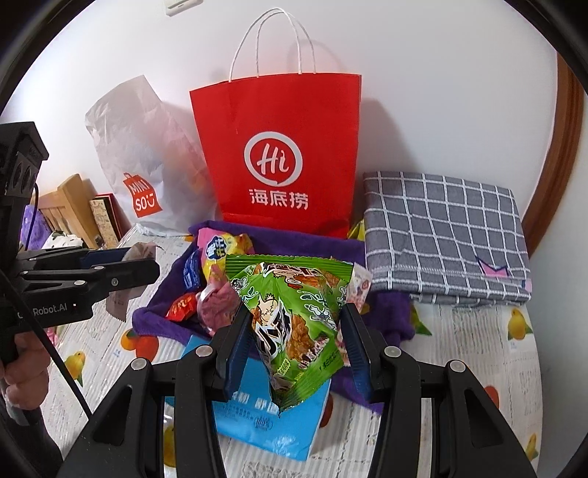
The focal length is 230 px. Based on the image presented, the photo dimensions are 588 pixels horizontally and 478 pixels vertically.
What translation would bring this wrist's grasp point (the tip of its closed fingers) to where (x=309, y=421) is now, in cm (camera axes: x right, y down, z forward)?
(0.8, 11.0, 2.5)

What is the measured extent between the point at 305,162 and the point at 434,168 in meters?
0.264

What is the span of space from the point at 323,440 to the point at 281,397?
17.3cm

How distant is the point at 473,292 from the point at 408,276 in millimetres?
112

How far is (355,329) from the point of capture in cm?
9.1

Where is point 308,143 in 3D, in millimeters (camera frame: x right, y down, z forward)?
(12, -134, 262)

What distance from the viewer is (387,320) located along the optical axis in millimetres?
252

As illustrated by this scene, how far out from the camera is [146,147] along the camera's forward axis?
0.877 feet

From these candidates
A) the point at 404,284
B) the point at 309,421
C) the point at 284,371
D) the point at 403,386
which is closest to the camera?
the point at 403,386

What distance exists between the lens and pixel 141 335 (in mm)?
265

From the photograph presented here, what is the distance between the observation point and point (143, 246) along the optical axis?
5.45 inches

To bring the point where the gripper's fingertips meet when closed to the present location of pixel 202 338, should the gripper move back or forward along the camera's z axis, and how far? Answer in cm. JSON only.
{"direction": "forward", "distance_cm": 9.0}

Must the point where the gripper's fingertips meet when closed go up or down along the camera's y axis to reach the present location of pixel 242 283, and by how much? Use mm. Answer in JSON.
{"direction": "up", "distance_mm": 20}

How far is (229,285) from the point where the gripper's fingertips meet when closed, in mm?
153

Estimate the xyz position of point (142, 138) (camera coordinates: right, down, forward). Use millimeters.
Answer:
(-241, -172, 256)

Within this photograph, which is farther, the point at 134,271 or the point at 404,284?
the point at 404,284

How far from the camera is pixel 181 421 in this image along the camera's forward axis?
42 millimetres

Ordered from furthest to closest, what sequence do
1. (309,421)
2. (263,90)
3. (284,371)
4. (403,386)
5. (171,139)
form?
(171,139) → (263,90) → (309,421) → (284,371) → (403,386)

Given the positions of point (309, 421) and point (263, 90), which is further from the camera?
point (263, 90)

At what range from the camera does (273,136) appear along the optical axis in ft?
0.862

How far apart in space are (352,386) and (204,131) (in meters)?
0.368

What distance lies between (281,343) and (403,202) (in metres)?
0.341

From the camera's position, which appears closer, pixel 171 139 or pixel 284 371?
pixel 284 371

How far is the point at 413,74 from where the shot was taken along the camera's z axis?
25.1 centimetres

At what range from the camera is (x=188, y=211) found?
1.224 feet

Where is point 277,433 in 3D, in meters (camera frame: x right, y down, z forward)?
(-0.018, 0.156, 0.146)

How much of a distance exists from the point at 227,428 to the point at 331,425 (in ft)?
0.371
